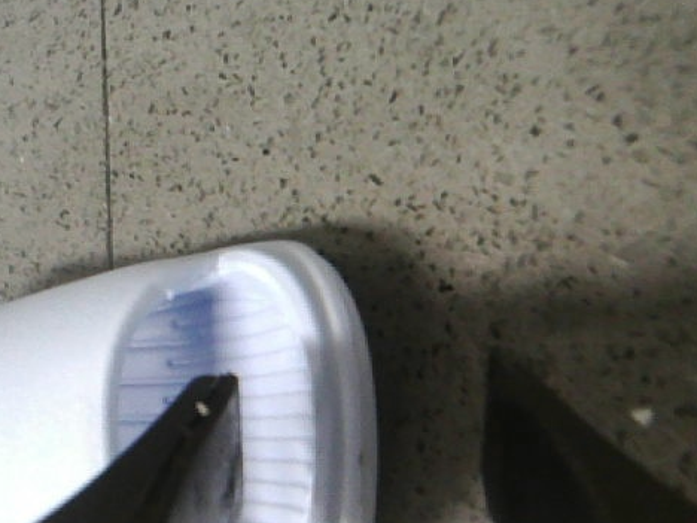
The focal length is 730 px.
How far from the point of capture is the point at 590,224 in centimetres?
14.6

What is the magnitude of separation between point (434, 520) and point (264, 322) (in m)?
0.05

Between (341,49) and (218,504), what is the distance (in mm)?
120

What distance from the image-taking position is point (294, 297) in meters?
0.14

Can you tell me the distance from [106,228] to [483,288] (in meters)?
0.12

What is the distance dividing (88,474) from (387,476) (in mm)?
61

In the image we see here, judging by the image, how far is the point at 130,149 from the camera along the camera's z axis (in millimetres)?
215

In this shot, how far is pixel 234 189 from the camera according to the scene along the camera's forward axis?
193 mm

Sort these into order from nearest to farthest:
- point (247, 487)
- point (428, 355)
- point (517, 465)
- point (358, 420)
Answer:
point (517, 465) → point (247, 487) → point (358, 420) → point (428, 355)

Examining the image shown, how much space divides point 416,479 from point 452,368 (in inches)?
0.96

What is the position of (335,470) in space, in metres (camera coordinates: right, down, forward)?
(-0.002, 0.037, 0.133)

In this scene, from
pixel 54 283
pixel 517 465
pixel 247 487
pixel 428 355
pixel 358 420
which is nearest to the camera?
pixel 517 465

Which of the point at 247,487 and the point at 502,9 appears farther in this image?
the point at 502,9

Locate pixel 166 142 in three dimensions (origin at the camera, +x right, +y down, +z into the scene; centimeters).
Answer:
(-5.2, -3.4, 20.8)

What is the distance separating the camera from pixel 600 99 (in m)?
0.15

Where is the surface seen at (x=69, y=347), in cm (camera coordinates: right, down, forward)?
(-5.7, 1.8, 15.1)

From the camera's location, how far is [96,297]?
15.6cm

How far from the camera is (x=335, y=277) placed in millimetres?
147

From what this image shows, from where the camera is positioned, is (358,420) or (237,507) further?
(358,420)

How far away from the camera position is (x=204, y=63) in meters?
0.20

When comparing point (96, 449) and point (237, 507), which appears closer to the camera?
point (237, 507)

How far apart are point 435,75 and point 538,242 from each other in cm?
4.6

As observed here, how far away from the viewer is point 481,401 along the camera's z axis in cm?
10.3
